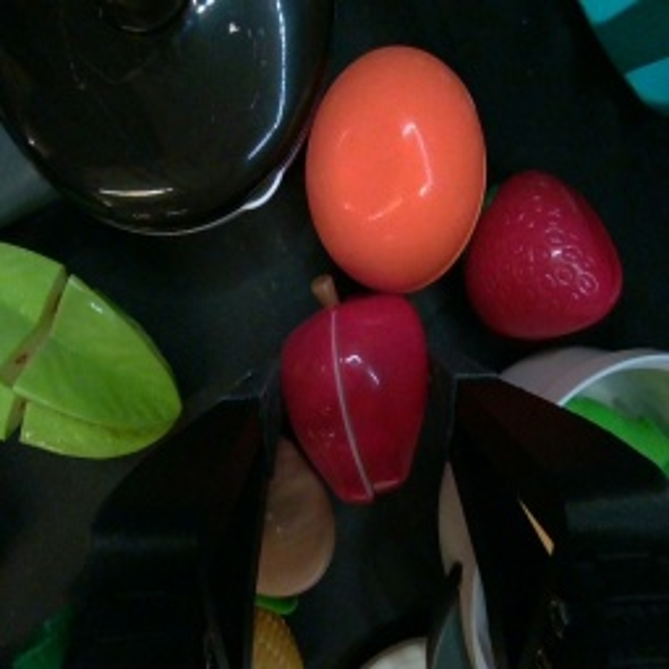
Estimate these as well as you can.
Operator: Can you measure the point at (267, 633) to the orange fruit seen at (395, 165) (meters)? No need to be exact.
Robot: approximately 0.14 metres
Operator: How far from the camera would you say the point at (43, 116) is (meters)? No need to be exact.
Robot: approximately 0.12 metres
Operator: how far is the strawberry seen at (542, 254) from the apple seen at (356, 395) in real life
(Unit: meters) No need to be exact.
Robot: approximately 0.07 metres
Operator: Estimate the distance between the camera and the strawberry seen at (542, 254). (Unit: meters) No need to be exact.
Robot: approximately 0.13 metres
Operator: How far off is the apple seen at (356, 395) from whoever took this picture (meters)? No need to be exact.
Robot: approximately 0.13 metres
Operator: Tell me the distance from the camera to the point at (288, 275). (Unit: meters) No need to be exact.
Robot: approximately 0.17 metres
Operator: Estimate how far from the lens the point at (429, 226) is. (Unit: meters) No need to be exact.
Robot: approximately 0.12 metres
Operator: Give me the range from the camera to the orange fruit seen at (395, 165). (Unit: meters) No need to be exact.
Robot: approximately 0.12 metres
